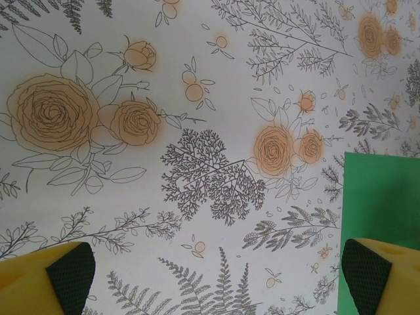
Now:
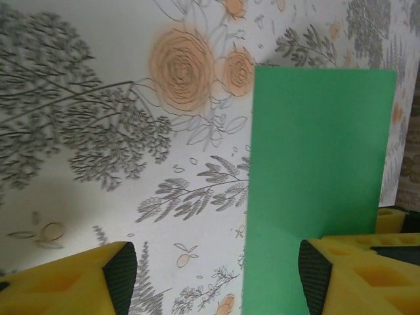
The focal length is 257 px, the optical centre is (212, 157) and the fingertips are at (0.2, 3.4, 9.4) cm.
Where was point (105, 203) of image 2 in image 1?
[226, 233]
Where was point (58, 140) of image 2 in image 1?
[206, 194]
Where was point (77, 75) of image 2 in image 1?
[217, 159]
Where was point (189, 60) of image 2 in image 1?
[277, 143]
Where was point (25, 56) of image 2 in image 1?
[197, 152]
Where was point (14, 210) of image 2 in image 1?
[184, 232]
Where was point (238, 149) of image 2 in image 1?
[311, 201]
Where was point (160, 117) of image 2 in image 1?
[259, 180]
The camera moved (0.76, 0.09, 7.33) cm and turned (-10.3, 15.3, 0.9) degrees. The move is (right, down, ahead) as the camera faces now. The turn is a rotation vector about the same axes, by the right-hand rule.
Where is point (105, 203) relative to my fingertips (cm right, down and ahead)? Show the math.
In image 1: (226, 233)
Lens distortion: small
Corrected for the turn = (226, 233) rotated by (10.3, -15.3, -0.9) degrees = (158, 186)
Disparity in x = 158 - 105 = 53 px
Pixels from centre = 158 - 212 = -54 px
Depth = (focal length * move right - pixels from centre * move ahead) / disparity = (257 * 0.76 - (-54) * 7.33) / 53 = (195.32 - (-395.82)) / 53 = 591.14 / 53 = 11.2 cm
Right of the camera = (x - centre x) * depth / focal length = (105 - 212) * 11.2 / 257 = -4.7 cm
Down from the camera = (y - centre y) * depth / focal length = (203 - 157) * 11.2 / 257 = 2.0 cm
Offset = (right, down, depth) - fingertips = (-4.7, 2.0, 11.2) - (0.2, 3.4, 9.4) = (-4.9, -1.4, 1.8) cm
Is that point where the fingertips would close? no
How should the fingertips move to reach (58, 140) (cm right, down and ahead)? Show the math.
In image 1: (206, 194)
Lens distortion: small
Corrected for the turn = (206, 194) rotated by (10.3, -15.3, -0.9) degrees = (136, 148)
Disparity in x = 136 - 58 = 78 px
Pixels from centre = 136 - 212 = -76 px
Depth = (focal length * move right - pixels from centre * move ahead) / disparity = (257 * 0.76 - (-76) * 7.33) / 78 = (195.32 - (-557.08)) / 78 = 752.4 / 78 = 9.6 cm
Right of the camera = (x - centre x) * depth / focal length = (58 - 212) * 9.6 / 257 = -5.8 cm
Down from the camera = (y - centre y) * depth / focal length = (140 - 157) * 9.6 / 257 = -0.6 cm
Offset = (right, down, depth) - fingertips = (-5.8, -0.6, 9.6) - (0.2, 3.4, 9.4) = (-6.0, -4.0, 0.2) cm
Is that point where the fingertips would close? no
